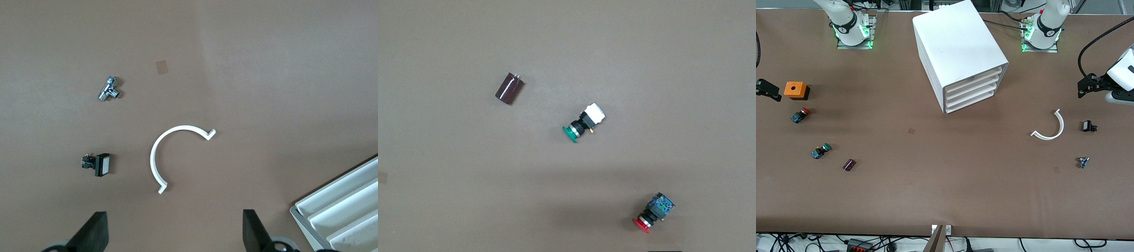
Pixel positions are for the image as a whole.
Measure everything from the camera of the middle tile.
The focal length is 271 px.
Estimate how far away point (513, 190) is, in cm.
54.1
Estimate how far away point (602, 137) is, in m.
0.526
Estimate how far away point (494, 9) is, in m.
0.493
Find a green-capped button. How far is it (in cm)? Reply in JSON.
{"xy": [584, 123], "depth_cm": 49.8}
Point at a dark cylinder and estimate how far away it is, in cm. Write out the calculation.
Pixel: (509, 88)
Opposite edges: (502, 101), (518, 75)
Size in pixels = sqrt((518 - 502)**2 + (101 - 75)**2) = 31 px
Actual size ~ 5.4 cm
Depth = focal length * actual size / size in pixels = 271 * 5.4 / 31 = 47.2 cm
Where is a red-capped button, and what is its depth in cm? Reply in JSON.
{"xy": [653, 213], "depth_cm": 52.0}
